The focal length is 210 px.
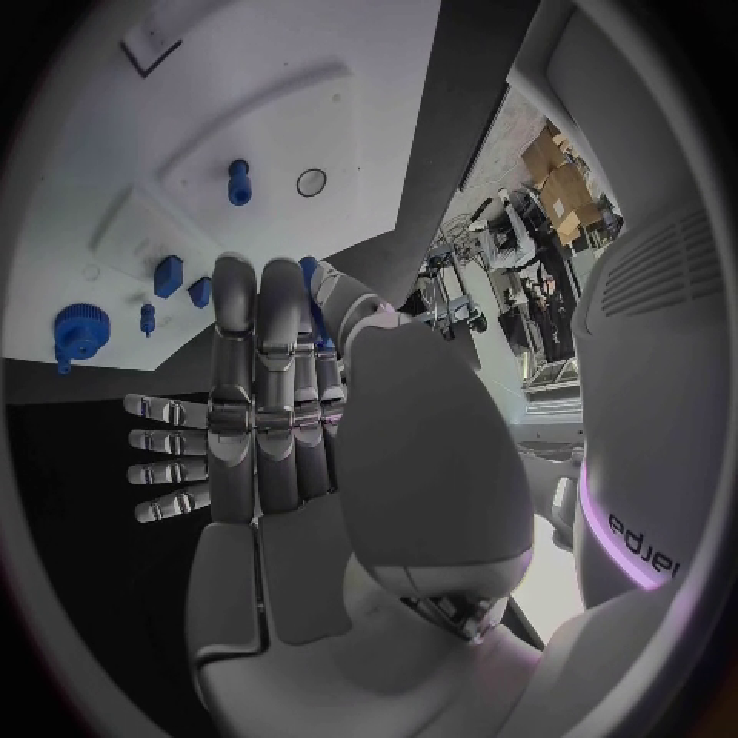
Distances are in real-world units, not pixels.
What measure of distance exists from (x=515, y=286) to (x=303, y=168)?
303.0 centimetres

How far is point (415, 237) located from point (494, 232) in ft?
8.984

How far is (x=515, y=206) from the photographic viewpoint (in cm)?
181.3

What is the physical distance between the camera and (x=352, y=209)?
0.544 feet

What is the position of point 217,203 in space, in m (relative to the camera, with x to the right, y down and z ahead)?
(-0.093, -0.084, 0.096)

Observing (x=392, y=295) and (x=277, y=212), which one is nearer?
(x=277, y=212)

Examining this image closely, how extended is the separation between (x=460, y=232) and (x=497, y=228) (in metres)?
0.536

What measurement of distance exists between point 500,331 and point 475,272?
87.4cm

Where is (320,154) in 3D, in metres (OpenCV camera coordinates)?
(-0.028, -0.108, 0.103)

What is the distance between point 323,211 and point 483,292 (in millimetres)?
3565

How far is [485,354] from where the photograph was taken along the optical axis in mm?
3076

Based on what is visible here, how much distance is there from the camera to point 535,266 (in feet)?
6.648

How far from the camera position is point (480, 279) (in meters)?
2.967

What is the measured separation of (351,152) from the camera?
0.365 feet

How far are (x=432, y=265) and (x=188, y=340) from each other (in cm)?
154.0

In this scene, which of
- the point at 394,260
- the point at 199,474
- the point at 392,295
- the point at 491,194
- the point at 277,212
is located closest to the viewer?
the point at 277,212

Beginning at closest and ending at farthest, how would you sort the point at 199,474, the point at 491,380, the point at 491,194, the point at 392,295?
the point at 199,474, the point at 392,295, the point at 491,194, the point at 491,380

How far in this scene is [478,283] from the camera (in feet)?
9.780

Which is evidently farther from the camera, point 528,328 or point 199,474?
point 528,328

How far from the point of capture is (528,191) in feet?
5.158

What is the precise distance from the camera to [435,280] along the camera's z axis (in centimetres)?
159.4

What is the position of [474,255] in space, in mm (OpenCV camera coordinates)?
(1734, -1420, 2815)

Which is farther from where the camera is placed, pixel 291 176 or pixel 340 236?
pixel 340 236
